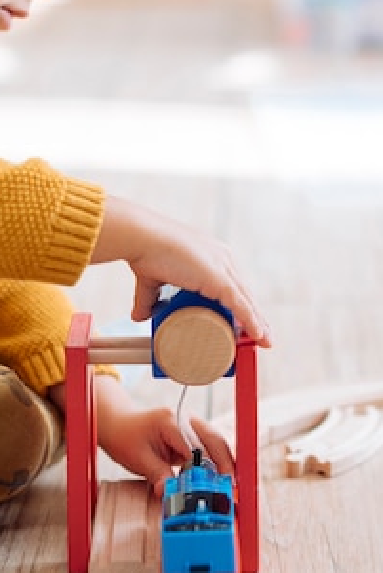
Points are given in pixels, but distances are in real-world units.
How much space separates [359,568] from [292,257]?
0.63 m

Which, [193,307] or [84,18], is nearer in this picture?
[193,307]

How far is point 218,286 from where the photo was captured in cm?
85

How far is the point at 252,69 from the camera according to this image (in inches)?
90.5

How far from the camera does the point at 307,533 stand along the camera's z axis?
3.16 ft

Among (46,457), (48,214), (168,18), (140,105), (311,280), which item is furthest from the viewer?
(168,18)

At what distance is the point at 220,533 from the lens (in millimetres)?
840

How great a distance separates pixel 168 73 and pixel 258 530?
1478 mm

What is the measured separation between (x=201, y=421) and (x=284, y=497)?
79mm

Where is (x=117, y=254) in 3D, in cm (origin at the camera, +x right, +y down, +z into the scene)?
(-4, -2, 85)

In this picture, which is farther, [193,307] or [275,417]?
[275,417]

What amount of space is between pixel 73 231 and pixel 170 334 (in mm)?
82

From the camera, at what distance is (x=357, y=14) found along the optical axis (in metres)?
2.46

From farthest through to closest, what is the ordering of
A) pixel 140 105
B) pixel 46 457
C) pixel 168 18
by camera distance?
pixel 168 18 → pixel 140 105 → pixel 46 457

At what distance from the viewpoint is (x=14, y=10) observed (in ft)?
3.35

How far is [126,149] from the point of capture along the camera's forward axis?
6.13 ft

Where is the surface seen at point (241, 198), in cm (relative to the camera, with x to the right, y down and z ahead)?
(6, -10, 170)

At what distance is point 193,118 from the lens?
202 cm

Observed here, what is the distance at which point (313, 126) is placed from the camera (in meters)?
2.00

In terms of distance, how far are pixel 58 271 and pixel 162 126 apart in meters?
1.17

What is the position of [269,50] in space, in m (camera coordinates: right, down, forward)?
(0.13, -0.39, 2.43)

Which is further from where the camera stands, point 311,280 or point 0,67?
point 0,67

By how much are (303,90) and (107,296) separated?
88cm
